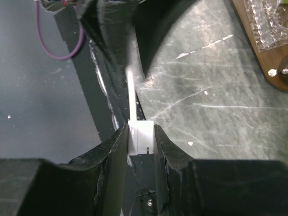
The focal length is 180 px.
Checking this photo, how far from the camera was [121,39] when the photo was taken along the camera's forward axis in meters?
0.132

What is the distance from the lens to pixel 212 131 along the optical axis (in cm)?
34.8

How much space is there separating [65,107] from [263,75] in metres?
0.421

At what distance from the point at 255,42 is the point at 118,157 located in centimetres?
30.9

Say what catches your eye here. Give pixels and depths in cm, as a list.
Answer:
- toothbrush (133, 106): 14.9 cm
- tray (263, 60): 29.3 cm

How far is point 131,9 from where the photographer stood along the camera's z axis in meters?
0.105

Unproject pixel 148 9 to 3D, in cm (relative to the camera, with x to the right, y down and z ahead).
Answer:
(0.1, -8.0, 14.3)

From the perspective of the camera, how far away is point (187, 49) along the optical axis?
0.348 metres

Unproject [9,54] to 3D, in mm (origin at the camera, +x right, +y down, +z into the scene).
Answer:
(-362, -139, 460)

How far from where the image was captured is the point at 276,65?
28.9 centimetres

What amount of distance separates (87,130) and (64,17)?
0.880 ft

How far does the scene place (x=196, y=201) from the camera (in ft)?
0.105

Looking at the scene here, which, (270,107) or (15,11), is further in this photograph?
(15,11)

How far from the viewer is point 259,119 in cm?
32.5

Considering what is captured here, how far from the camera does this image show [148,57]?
178 millimetres

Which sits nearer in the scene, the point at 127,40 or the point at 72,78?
the point at 127,40

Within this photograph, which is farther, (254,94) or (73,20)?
(73,20)

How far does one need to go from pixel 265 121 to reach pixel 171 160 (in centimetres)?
32.2
